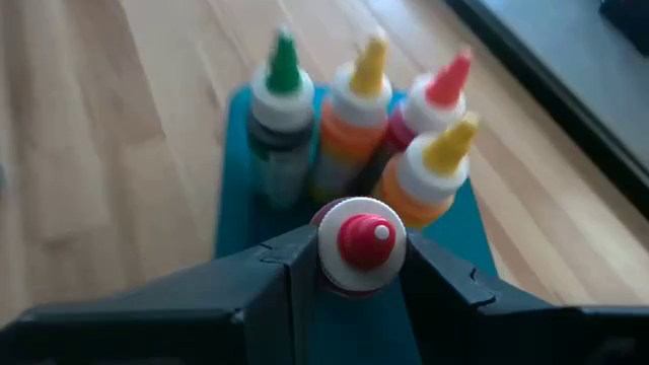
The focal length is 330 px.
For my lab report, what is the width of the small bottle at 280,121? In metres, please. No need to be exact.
approx. 0.03 metres
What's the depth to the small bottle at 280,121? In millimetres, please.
approx. 141 millimetres
